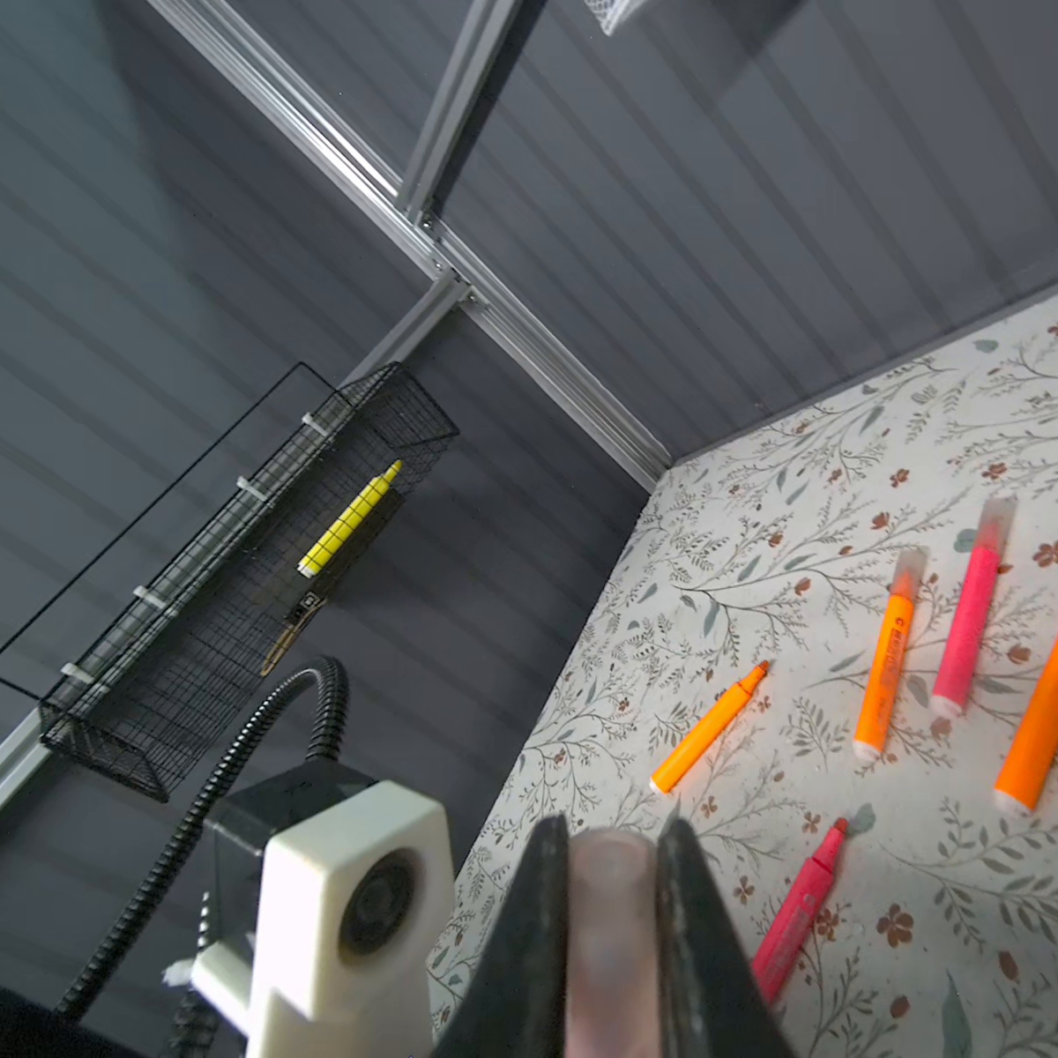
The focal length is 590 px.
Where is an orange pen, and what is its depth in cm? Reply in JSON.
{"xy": [707, 733], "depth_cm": 43.4}
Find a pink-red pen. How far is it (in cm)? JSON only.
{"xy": [800, 906], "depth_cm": 30.1}
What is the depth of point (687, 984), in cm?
6.5
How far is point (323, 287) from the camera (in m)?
0.695
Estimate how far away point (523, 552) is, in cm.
76.7
